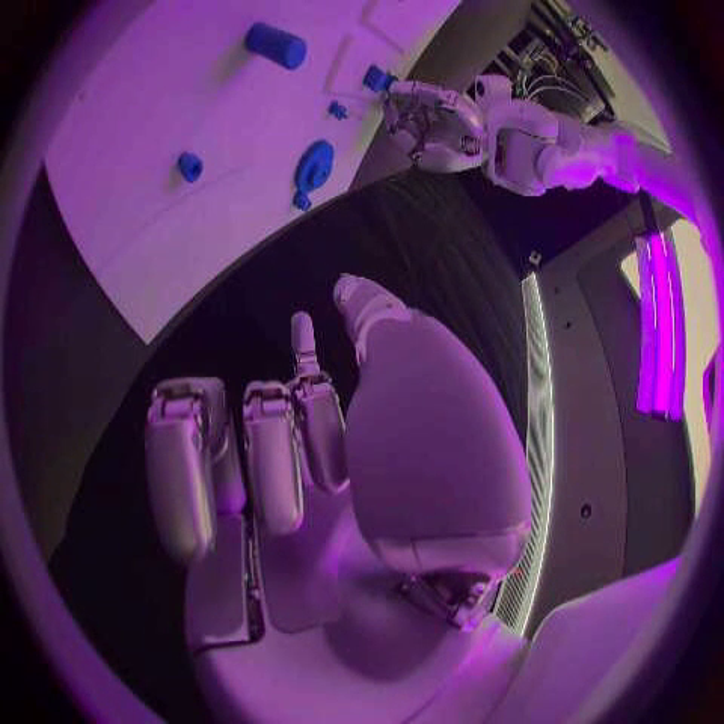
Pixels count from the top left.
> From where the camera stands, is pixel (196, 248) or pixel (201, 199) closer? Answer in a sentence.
That's pixel (201, 199).
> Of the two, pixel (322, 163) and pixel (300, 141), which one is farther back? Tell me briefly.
Pixel (322, 163), I'd say.
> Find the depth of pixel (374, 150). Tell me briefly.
About 305 mm from the camera.
